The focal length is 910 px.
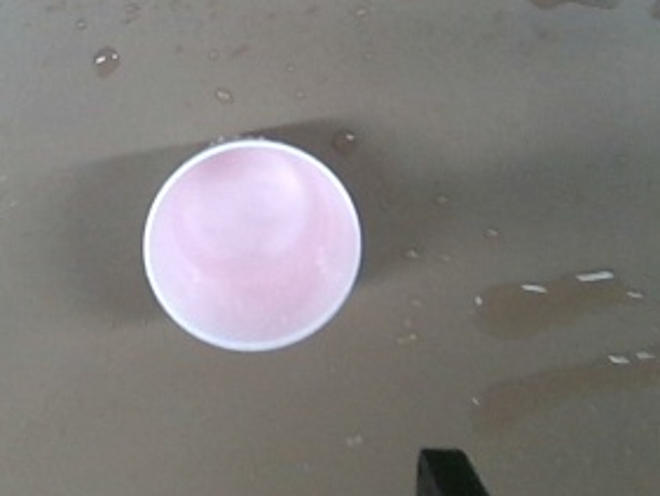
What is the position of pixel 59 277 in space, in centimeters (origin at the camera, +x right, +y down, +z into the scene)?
(-12.2, 1.3, 40.1)

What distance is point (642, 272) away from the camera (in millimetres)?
437

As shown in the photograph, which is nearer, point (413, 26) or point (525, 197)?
point (413, 26)

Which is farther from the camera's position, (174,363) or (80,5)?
(174,363)

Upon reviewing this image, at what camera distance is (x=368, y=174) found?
40.7 cm

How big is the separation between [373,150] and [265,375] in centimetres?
11.5

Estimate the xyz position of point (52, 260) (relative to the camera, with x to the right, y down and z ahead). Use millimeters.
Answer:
(-125, 6, 398)

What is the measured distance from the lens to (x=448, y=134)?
1.337ft

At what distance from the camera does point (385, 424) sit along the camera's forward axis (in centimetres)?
44.0

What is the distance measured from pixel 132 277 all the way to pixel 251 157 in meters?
0.08

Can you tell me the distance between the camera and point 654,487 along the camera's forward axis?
18.37 inches

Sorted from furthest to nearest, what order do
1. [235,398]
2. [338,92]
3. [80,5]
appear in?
1. [235,398]
2. [338,92]
3. [80,5]

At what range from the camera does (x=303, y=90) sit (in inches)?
15.49

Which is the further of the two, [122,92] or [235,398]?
[235,398]

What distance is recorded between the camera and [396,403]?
0.44 metres

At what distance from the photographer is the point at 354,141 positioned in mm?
403

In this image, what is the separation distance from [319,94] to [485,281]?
115 millimetres

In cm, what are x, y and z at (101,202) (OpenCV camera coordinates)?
(-10.1, -2.0, 39.5)

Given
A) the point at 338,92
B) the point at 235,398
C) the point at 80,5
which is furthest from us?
the point at 235,398

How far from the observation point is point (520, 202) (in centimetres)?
42.0

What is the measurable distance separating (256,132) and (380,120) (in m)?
0.06

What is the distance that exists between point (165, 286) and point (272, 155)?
0.280ft

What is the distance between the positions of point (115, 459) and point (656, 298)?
0.26 m
